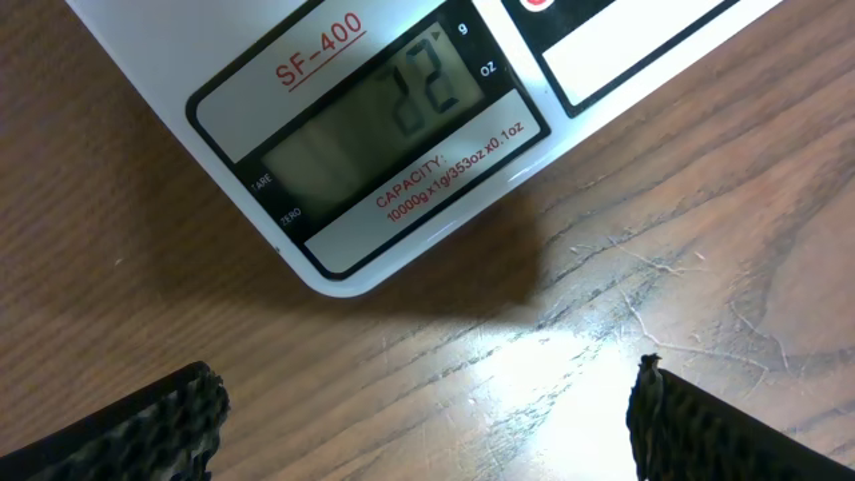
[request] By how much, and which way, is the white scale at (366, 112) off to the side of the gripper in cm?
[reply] 1.4 to the left
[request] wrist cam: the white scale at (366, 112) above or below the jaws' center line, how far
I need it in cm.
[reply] 5.4 up
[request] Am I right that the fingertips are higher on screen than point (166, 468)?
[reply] yes
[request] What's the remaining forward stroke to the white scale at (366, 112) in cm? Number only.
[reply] 3.4
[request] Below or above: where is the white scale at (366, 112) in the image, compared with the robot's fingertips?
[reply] above
